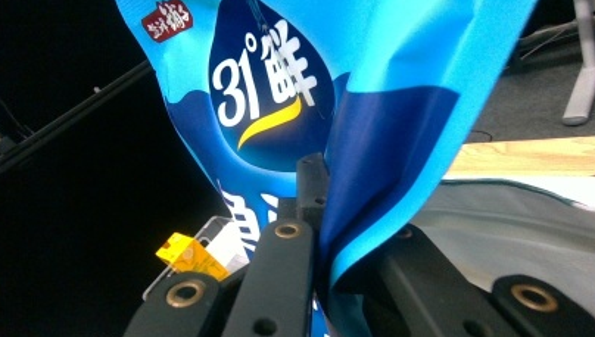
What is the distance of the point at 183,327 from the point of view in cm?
5.1

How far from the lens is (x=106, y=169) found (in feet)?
3.45

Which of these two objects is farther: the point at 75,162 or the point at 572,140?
the point at 75,162

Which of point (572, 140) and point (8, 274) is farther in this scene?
point (8, 274)

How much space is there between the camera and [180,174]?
119.8 cm

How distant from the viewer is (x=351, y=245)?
0.237ft

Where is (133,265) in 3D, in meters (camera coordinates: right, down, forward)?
(-0.568, 0.336, 1.096)

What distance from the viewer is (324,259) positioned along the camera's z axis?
0.252 ft

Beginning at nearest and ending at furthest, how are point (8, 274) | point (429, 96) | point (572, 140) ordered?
point (429, 96) → point (572, 140) → point (8, 274)

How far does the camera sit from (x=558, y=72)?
1486 millimetres

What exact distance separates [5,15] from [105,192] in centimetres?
58.8

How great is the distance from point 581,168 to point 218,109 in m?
0.40

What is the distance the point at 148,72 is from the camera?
3.681 feet

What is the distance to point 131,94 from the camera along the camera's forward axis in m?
1.09

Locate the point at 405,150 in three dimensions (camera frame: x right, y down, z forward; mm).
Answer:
(22, -4, 66)

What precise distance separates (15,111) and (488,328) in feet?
4.11

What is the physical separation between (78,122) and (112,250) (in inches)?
17.04
